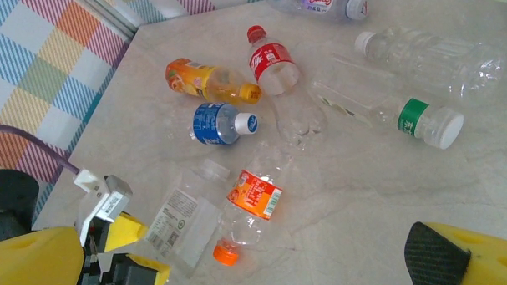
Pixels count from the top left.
Which side of the image centre has room free of the green-labelled bottle located at column 426, row 121, left or right? Answer: left
Were the photo printed and hung upside down on a wall, which of the red-labelled bottle located at column 269, row 65 or the blue-labelled bottle located at column 217, row 123 would be seen nearer the floor? Answer: the red-labelled bottle
Which side of the red-labelled bottle located at column 269, row 65 needs a block so the green-labelled bottle located at column 426, row 121 can't slide sideways into it, right or left, from the camera's view? Answer: right
Printing this photo line by line beginning at the top, would the blue-labelled bottle located at column 217, row 123 start printing earlier than the red-labelled bottle located at column 269, row 65? Answer: no
